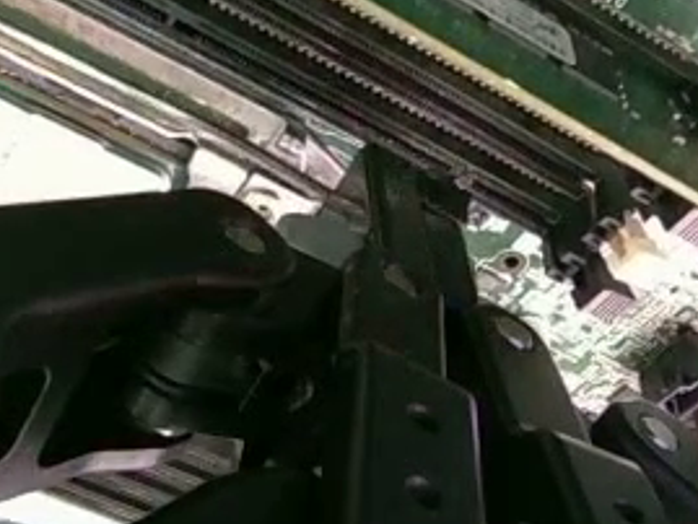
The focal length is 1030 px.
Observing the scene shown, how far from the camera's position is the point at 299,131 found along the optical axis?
0.548 feet

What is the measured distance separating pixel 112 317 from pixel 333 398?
22 mm

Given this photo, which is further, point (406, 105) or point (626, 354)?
point (626, 354)

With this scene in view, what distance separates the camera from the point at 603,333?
0.643 feet

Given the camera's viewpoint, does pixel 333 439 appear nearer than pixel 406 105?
Yes

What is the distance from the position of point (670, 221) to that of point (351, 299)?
2.29 inches

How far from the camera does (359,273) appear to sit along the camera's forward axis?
0.409 feet

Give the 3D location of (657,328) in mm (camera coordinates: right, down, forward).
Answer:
(58, 12, 194)

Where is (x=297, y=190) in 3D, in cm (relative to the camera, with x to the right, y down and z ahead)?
(-0.9, -1.2, 17.2)

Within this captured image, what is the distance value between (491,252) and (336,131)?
1.50 inches

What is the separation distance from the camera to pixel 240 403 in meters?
0.114

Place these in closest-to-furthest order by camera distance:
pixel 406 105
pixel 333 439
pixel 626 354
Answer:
pixel 333 439, pixel 406 105, pixel 626 354

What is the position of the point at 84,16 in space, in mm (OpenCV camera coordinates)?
(-41, -38, 156)

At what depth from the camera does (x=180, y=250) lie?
0.345 ft

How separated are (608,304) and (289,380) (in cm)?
7.1

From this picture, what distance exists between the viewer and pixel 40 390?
9.4 cm

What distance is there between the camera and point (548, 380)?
0.405 ft

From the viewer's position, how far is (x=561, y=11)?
0.145 meters

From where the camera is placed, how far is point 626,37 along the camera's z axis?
0.491 feet

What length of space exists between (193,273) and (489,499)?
38 millimetres

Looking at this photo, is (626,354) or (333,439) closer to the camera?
(333,439)

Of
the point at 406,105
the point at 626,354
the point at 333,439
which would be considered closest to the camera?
the point at 333,439

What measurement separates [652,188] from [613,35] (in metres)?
0.023
